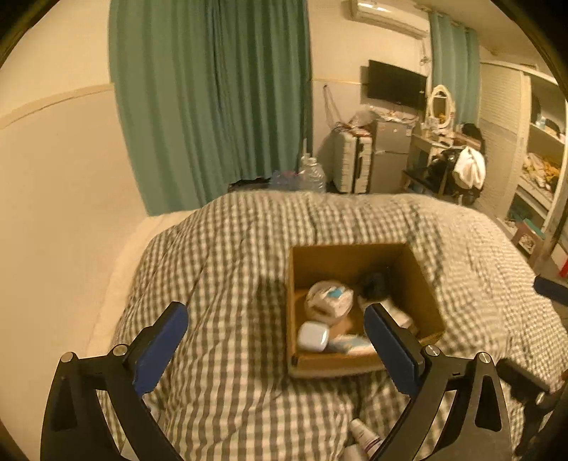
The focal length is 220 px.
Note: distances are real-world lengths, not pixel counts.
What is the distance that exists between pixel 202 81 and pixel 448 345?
79.80 inches

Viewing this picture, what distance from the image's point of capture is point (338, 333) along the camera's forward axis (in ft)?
1.110

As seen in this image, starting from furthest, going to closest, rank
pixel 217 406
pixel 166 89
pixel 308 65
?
pixel 308 65 > pixel 166 89 > pixel 217 406

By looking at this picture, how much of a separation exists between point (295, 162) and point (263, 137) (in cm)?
44.7

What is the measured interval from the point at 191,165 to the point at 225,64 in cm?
128.1

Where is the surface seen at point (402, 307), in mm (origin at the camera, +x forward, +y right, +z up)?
(343, 234, -121)

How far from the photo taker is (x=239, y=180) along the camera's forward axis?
239.6cm

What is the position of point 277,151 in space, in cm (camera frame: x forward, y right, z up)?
(221.3, 1.5, 97.8)

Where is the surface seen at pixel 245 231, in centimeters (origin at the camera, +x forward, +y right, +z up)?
(43.7, -6.1, 2.2)

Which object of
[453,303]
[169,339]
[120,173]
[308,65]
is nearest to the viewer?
[169,339]

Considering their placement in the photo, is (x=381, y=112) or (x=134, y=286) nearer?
(x=134, y=286)

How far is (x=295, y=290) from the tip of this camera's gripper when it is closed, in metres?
0.285

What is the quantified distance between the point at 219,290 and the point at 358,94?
229.9 cm

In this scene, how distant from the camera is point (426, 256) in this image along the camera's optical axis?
39.5cm

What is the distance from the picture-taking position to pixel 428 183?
1.429 meters

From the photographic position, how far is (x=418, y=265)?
0.311 m

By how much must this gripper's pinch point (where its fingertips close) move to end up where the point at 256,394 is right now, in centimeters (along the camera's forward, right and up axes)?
(10.1, -2.5, -16.0)

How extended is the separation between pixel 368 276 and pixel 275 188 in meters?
1.651

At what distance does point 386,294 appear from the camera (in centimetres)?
34.1

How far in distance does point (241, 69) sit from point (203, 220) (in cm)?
204.8

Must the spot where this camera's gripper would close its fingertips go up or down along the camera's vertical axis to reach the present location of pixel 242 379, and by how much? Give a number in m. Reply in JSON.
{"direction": "down", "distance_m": 0.144}

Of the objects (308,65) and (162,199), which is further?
(308,65)

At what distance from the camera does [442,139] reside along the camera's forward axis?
5.378ft

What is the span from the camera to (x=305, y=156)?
174.9 cm

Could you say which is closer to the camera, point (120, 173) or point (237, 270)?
point (237, 270)

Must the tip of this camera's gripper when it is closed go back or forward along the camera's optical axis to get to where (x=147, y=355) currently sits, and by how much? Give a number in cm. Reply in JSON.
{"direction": "back", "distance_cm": 6.6}

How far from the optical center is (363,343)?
0.265 meters
